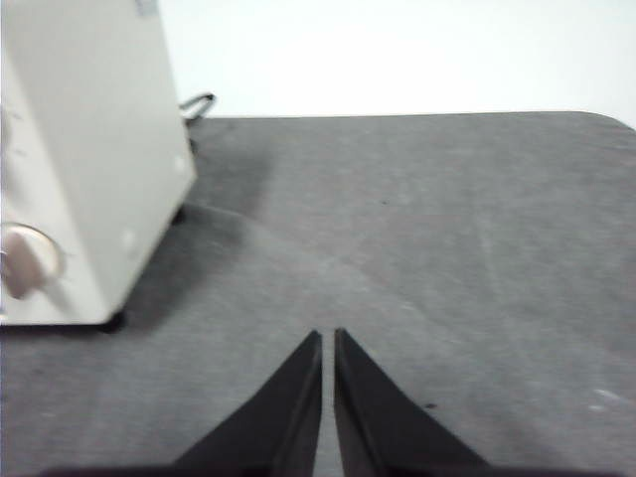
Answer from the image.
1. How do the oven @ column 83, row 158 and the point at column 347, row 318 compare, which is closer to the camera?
the oven @ column 83, row 158
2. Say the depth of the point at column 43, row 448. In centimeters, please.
around 22.9cm
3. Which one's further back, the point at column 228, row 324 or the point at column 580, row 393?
the point at column 228, row 324
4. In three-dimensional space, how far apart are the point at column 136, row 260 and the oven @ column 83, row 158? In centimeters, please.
around 8.5cm
